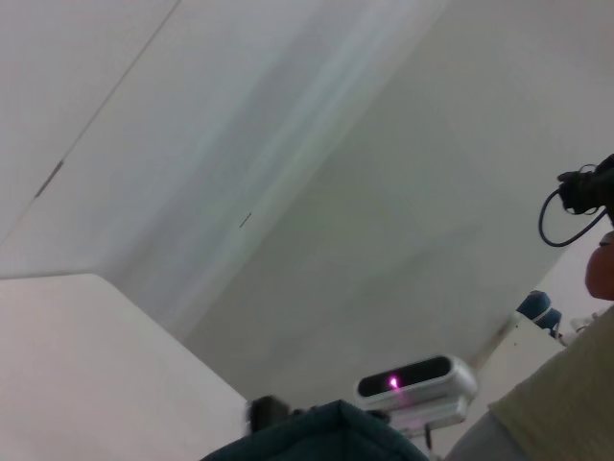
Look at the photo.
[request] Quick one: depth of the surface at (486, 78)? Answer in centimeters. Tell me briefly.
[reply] Estimated at 162 cm.
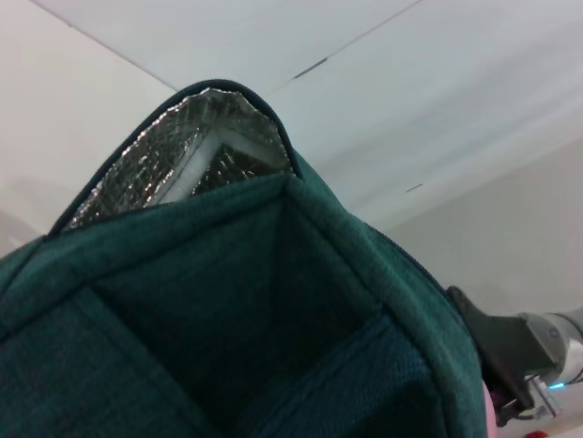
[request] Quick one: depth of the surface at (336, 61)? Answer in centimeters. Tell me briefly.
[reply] Estimated at 66 cm.
